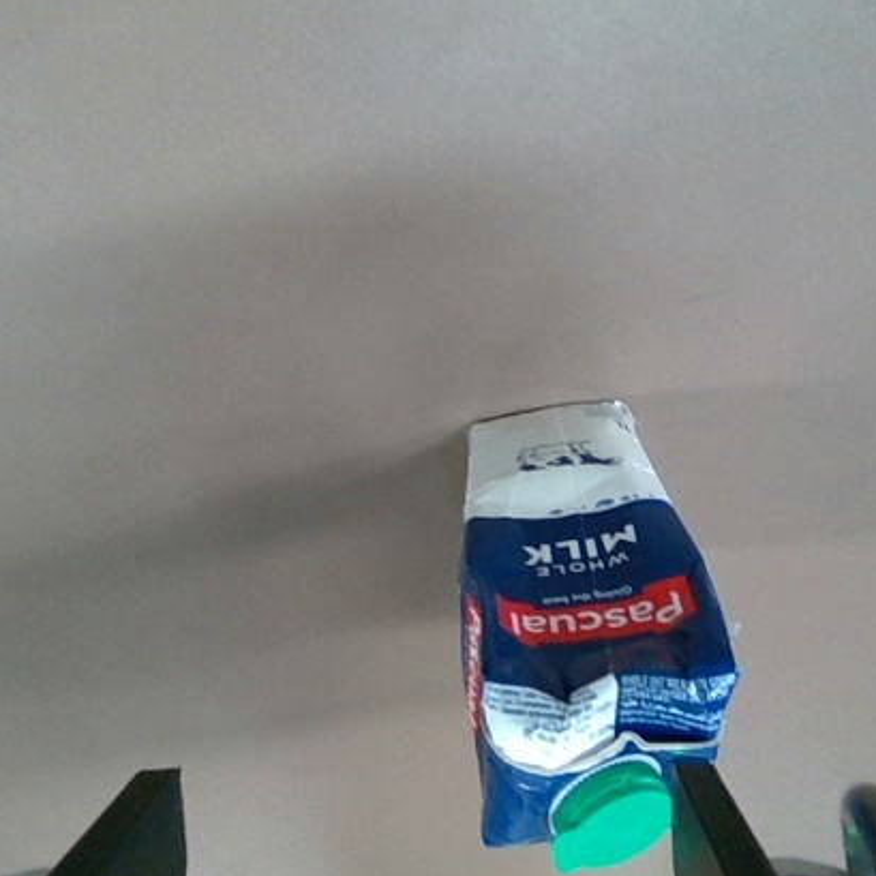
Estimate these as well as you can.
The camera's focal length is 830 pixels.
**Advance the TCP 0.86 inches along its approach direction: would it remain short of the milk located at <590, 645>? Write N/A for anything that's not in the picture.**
yes

